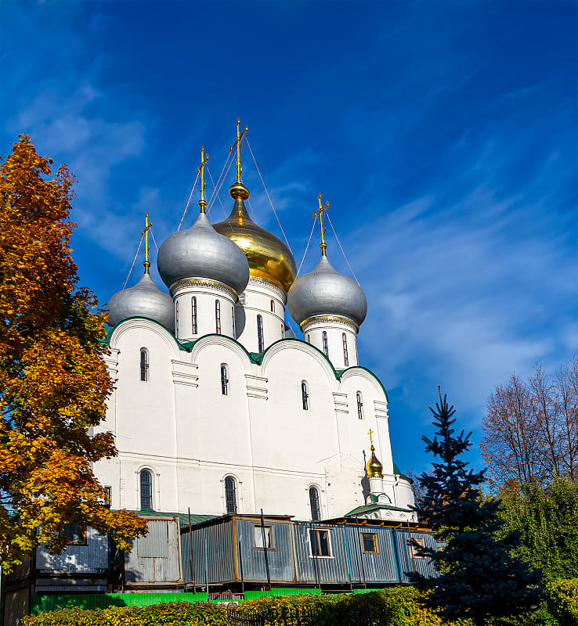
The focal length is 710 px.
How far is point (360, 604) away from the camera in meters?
13.9

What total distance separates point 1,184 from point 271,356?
15.8 meters

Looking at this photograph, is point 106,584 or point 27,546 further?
point 106,584

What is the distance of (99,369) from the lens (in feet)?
40.5

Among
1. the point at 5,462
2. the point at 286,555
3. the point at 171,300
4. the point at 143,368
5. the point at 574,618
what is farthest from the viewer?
the point at 171,300

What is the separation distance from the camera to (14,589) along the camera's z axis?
1644 centimetres

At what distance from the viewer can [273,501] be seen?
24.6 metres

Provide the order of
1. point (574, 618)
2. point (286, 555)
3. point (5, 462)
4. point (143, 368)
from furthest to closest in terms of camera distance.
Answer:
point (143, 368), point (286, 555), point (574, 618), point (5, 462)

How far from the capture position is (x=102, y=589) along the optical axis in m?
16.8

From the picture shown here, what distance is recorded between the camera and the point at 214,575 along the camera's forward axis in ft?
59.6

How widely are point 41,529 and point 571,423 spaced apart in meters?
23.0

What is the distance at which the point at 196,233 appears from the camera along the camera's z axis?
28.7 m

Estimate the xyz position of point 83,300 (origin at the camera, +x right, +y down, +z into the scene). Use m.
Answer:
(-3.87, -0.24, 13.34)

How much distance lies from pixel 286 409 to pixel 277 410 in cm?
42

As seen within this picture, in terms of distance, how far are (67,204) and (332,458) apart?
1653cm

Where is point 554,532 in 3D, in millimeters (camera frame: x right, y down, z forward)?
(7573, 6257, 20156)

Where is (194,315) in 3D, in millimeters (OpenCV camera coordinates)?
(-3663, 106, 27469)

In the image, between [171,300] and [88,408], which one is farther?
[171,300]

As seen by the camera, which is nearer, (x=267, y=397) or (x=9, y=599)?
(x=9, y=599)

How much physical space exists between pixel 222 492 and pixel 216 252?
31.9 feet

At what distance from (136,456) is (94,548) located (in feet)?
17.2

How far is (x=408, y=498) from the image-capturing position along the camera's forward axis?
98.1 ft

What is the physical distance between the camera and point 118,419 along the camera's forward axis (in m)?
22.4
